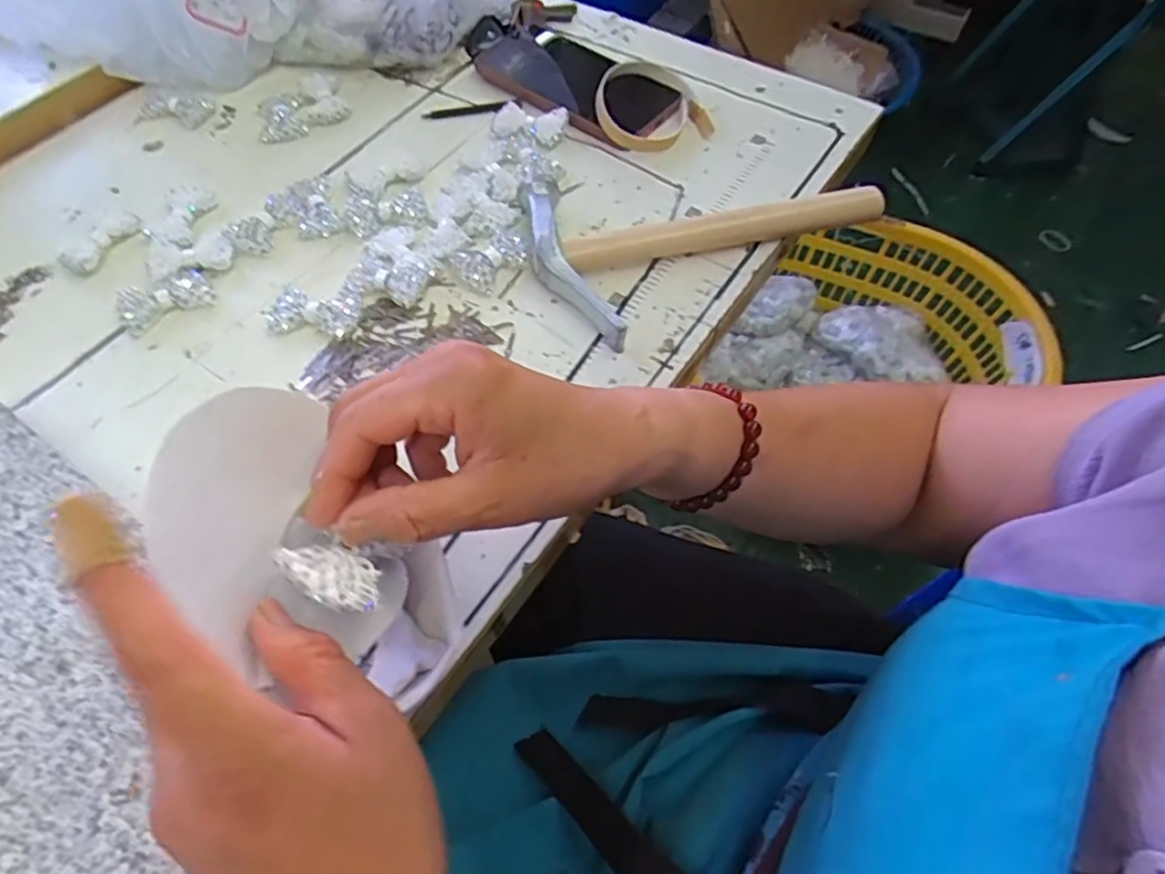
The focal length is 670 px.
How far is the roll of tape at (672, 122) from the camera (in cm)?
52.3
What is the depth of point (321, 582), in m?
0.230
